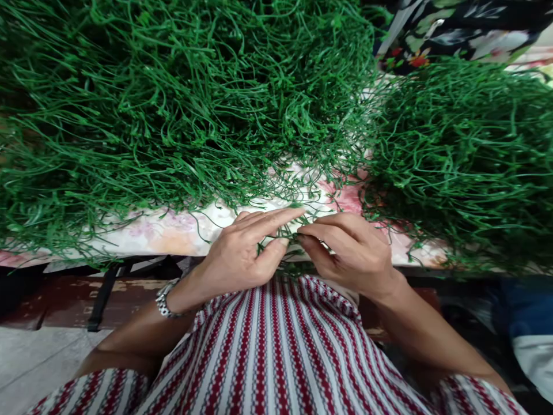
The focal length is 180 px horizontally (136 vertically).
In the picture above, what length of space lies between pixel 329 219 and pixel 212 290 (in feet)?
0.448

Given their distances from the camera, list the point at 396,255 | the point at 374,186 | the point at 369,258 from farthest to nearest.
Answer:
the point at 374,186
the point at 396,255
the point at 369,258

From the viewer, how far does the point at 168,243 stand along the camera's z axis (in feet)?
0.924

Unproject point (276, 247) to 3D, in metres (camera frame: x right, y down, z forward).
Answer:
(-0.001, 0.050, 0.172)

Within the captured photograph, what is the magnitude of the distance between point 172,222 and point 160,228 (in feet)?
0.076

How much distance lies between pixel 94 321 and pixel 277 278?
58.1 cm

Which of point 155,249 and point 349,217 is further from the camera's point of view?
point 155,249

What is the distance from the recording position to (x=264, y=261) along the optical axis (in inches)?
6.27

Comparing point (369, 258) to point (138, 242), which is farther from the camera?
point (138, 242)

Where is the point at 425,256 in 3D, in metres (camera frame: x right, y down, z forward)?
(0.215, 0.094, 0.278)

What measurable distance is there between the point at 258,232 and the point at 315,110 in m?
0.257

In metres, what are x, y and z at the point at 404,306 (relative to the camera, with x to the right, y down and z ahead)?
(0.128, 0.132, 0.194)

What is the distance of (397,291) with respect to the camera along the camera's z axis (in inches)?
7.52

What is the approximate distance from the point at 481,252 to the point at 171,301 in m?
0.419

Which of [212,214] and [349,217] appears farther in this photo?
[212,214]

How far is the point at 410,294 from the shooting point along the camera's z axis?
205 millimetres

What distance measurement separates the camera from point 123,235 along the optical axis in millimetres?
283

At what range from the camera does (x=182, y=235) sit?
0.940ft

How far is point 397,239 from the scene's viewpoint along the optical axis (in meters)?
0.286

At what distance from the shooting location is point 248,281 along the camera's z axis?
0.495 ft

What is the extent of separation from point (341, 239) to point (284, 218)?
53mm

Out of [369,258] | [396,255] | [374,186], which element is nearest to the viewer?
[369,258]

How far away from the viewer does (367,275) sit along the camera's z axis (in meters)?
0.155
